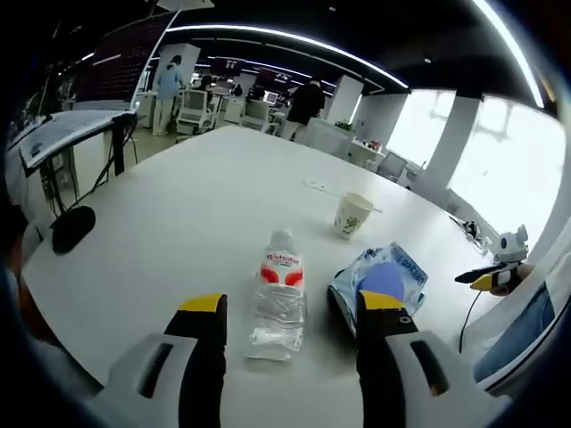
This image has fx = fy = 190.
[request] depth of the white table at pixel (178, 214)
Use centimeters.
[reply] 28.1 cm
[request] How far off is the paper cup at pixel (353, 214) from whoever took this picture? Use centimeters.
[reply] 34.3 cm
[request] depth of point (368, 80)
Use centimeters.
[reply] 422.3 cm
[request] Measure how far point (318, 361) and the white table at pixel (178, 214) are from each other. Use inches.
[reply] 11.8 in
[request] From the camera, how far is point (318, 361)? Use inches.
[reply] 6.3 in
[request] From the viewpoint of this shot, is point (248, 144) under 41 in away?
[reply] Yep
